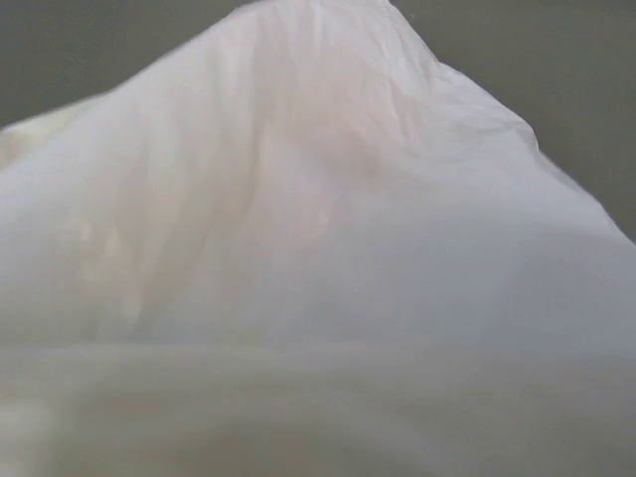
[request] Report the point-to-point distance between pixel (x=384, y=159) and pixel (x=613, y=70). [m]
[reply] Estimated: 0.136m.
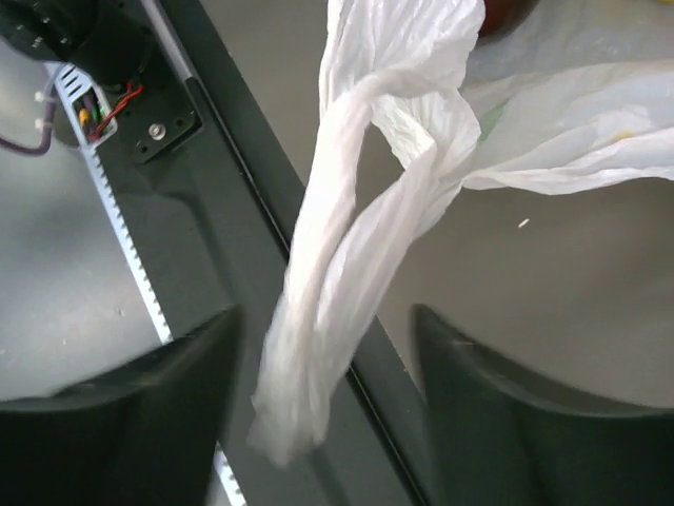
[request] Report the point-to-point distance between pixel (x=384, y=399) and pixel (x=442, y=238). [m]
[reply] Estimated: 0.121m.
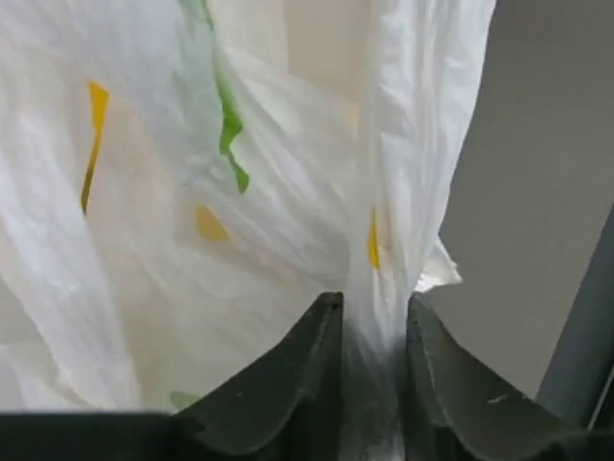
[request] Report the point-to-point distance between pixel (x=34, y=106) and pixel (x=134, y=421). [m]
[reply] Estimated: 0.170m.
